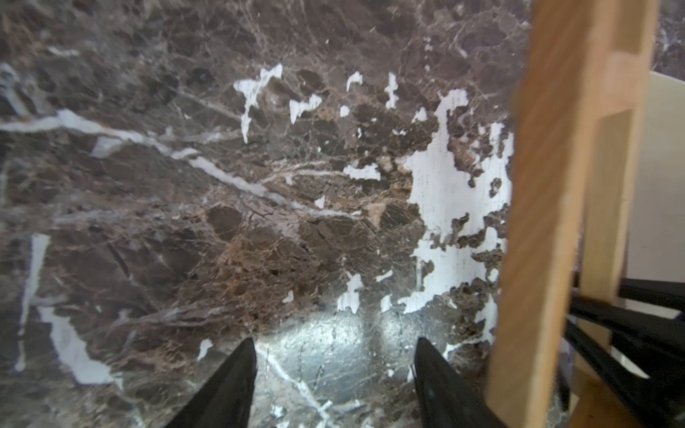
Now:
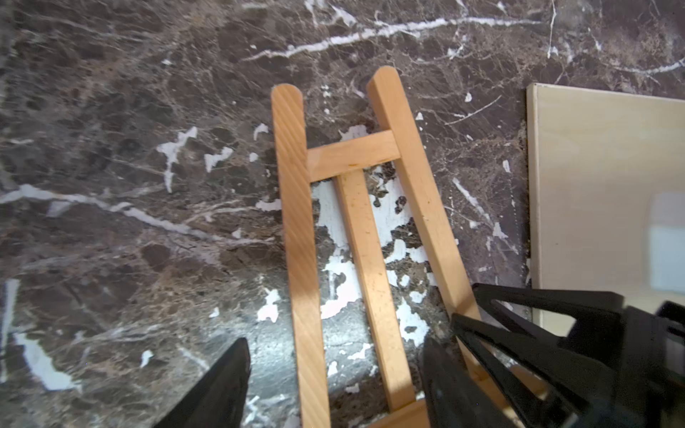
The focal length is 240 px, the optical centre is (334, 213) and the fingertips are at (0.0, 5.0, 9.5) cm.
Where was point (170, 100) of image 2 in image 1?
[254, 26]
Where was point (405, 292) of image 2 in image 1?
[492, 288]
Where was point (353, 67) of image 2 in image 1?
[457, 20]
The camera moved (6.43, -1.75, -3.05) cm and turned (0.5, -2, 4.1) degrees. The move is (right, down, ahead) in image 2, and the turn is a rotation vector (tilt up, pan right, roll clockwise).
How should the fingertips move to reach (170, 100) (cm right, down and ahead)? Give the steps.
Same point in image 1: (254, 26)
Lens distortion: small
Corrected for the turn = (254, 26) rotated by (-0.5, 2, -4.1) degrees = (251, 37)
Disparity in x = 251 - 170 = 81 px
Pixels from centre = 251 - 334 = -83 px
Depth = (focal length * move right - pixels from centre * move ahead) / disparity = (240 * 6.43 - (-83) * (-3.05)) / 81 = (1543.2 - 253.15) / 81 = 1290.05 / 81 = 15.9 cm
Right of the camera ~ -10.9 cm
Down from the camera ~ -7.1 cm
From the fingertips = (right, down, depth) - fingertips = (-10.9, -7.1, 15.9) - (0.0, 5.0, 9.5) = (-10.9, -12.1, 6.4) cm
Between the fingers? no
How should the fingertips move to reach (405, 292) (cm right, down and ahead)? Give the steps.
Same point in image 1: (492, 288)
Lens distortion: small
Corrected for the turn = (492, 288) rotated by (-0.5, 2, -4.1) degrees = (510, 280)
Disparity in x = 510 - 405 = 105 px
Pixels from centre = 510 - 334 = 176 px
Depth = (focal length * move right - pixels from centre * move ahead) / disparity = (240 * 6.43 - 176 * (-3.05)) / 105 = (1543.2 - (-536.8)) / 105 = 2080 / 105 = 19.8 cm
Right of the camera ~ 5.8 cm
Down from the camera ~ 6.1 cm
From the fingertips = (right, down, depth) - fingertips = (5.8, 6.1, 19.8) - (0.0, 5.0, 9.5) = (5.8, 1.1, 10.3) cm
Between the fingers? no
